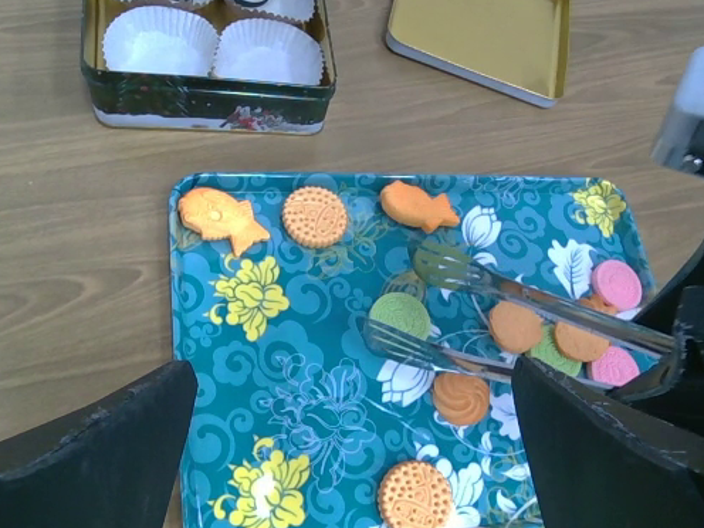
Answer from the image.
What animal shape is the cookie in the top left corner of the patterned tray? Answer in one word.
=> Fish
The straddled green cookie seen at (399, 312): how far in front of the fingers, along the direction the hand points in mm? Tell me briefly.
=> The straddled green cookie seen at (399, 312): 163 millimeters.
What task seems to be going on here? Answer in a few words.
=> Picking up cookies with tongs
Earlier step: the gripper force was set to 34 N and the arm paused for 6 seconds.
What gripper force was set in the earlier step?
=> The gripper force was set to 34 N.
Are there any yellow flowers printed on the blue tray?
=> Yes, the blue tray has yellow flowers printed on it.
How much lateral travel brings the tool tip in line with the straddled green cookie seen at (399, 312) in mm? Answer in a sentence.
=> That's 31 millimeters to the right.
